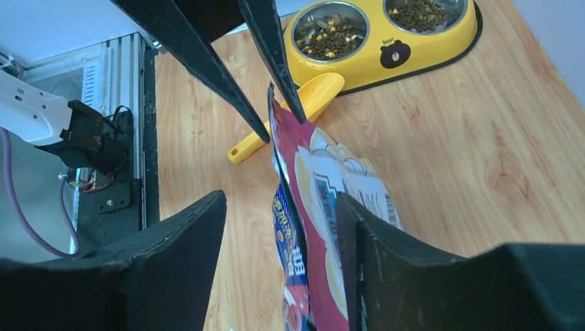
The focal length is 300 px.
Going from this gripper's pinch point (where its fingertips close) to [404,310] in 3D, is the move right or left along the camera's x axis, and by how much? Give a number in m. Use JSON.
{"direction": "right", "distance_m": 0.030}

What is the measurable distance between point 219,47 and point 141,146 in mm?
257

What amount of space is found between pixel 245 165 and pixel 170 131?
0.17 meters

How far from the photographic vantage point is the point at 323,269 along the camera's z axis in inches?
6.77

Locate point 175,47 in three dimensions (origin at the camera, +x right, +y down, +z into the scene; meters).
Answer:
(-0.055, -0.056, 0.141)

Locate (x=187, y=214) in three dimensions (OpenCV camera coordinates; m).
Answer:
(-0.038, 0.019, 0.111)

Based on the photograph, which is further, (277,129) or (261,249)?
(261,249)

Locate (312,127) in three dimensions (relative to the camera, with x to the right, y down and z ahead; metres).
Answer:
(0.018, -0.028, 0.233)

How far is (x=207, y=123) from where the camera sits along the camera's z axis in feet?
1.83

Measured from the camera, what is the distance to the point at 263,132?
0.18m

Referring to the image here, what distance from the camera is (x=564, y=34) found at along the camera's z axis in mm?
459

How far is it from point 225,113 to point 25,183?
0.41m

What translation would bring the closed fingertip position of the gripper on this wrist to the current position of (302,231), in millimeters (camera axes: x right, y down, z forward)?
(13, 20, 16)

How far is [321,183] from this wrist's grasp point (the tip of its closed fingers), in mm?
71

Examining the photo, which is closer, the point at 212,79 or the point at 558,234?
the point at 212,79

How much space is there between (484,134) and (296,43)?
0.35 metres

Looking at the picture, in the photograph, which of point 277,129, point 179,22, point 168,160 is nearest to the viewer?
point 179,22

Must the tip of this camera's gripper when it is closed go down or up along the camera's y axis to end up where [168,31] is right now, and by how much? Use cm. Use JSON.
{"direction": "up", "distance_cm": 7.9}

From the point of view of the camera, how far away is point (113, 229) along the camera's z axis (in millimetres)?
508

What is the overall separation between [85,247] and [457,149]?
64.0cm

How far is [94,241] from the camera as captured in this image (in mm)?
506

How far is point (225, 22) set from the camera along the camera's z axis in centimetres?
18.6

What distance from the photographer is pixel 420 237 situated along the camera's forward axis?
1.412 ft

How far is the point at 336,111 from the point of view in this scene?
52.2 cm

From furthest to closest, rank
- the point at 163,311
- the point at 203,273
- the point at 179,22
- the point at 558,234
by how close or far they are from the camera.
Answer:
the point at 558,234
the point at 179,22
the point at 203,273
the point at 163,311

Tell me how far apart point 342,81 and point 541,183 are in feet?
1.08

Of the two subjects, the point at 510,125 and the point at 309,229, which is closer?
the point at 309,229
